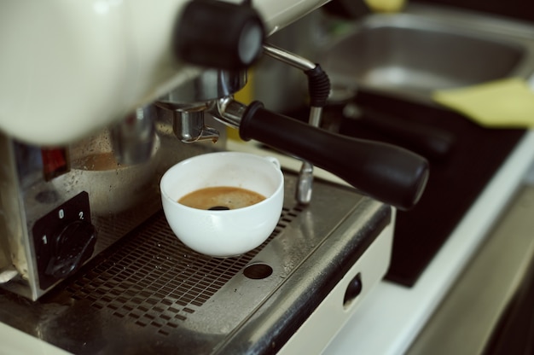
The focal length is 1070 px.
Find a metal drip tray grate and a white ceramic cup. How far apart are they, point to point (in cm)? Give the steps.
Metal drip tray grate: pixel (159, 276), depth ≈ 72.7 cm
White ceramic cup: pixel (226, 221), depth ≈ 70.4 cm
Offset across the image ≈ 6.0 cm
Depth offset = 72.7 − 70.4 = 2.3 cm
Total distance = √(offset across the image² + depth offset²) = √(6.0² + 2.3²) = 6.4 cm
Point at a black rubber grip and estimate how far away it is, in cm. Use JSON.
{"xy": [344, 156], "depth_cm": 65.0}
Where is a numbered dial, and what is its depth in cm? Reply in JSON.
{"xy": [64, 240], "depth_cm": 68.5}
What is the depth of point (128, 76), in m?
0.557
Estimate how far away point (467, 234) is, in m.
0.946
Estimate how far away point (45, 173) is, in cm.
66.0
